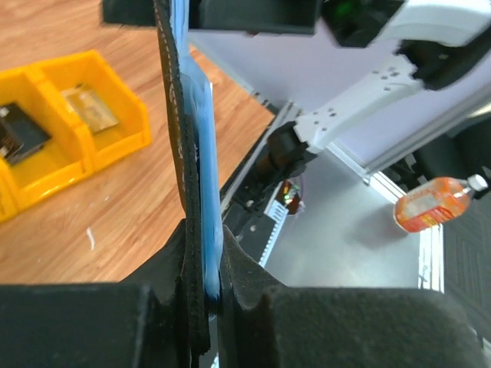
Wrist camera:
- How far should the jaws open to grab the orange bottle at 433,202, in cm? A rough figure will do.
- approx. 10 cm
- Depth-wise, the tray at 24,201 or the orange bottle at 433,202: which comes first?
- the tray
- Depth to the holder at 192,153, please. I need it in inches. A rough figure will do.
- approx. 4 in
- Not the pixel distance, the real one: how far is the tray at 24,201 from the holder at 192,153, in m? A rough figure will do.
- approx. 0.41 m
